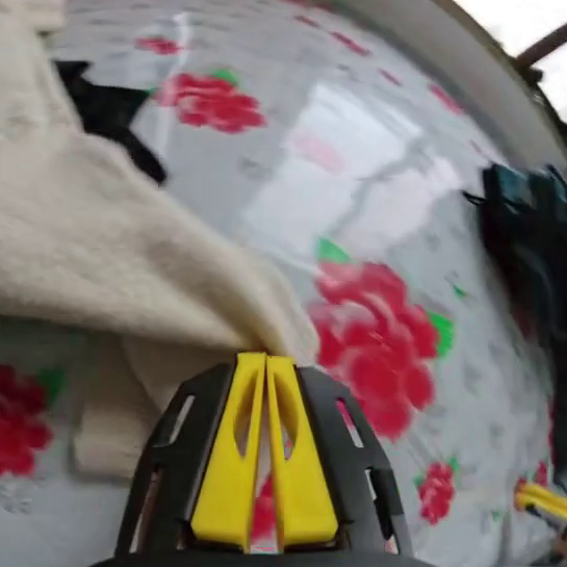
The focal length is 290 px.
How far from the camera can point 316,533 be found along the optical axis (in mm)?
49

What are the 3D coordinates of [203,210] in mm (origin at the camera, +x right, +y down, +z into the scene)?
(-64, -61, 234)

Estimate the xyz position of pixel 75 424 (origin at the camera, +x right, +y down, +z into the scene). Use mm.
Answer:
(-129, 79, 136)

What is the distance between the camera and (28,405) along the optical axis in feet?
0.42

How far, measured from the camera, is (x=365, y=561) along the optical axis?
0.04 metres

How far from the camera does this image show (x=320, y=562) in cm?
3.8

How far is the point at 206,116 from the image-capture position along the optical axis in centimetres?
28.1

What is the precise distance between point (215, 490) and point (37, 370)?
16.1 cm

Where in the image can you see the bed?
(351,150)

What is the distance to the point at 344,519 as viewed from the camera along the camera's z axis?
0.170ft

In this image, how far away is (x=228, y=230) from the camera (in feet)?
0.78

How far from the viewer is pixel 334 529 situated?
0.05 m
